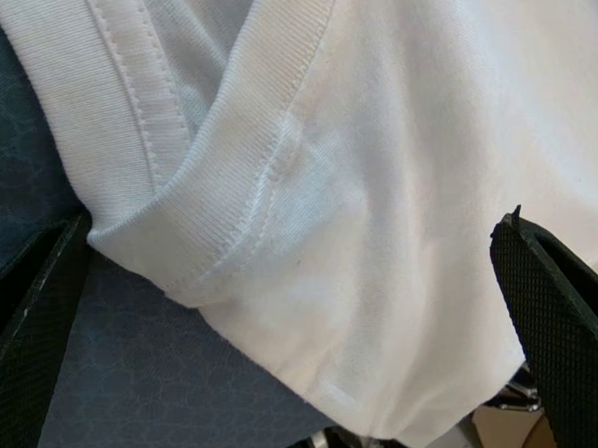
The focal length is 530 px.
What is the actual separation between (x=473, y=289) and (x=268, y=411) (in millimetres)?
72

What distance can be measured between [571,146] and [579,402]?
4.19 inches

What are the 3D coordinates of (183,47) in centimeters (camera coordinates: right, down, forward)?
(-2.3, -3.5, 10.4)

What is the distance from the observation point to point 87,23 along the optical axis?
9.6 centimetres

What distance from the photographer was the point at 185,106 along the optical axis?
0.10 metres

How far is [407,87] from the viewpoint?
128 millimetres

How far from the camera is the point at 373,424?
16.3 cm

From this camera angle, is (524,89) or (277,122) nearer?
(277,122)

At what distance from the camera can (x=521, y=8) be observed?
0.482 ft

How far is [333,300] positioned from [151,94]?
67mm

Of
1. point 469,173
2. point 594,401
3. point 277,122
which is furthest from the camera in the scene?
point 469,173

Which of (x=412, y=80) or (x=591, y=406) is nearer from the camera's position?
(x=591, y=406)

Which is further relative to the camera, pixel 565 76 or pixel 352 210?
pixel 565 76

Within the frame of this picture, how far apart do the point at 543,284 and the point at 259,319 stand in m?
0.06

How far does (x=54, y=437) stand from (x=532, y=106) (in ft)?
0.51

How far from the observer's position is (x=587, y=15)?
0.16 m

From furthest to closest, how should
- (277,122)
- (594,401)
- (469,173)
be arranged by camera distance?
(469,173), (277,122), (594,401)

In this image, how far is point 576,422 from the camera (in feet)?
0.29

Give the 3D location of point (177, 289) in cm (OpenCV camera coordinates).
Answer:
(-2.6, 1.4, 11.1)

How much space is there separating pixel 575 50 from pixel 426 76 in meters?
0.07

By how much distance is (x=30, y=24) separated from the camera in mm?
94

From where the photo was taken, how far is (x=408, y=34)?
0.12 m

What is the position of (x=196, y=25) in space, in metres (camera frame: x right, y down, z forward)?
(-0.021, -0.039, 0.104)
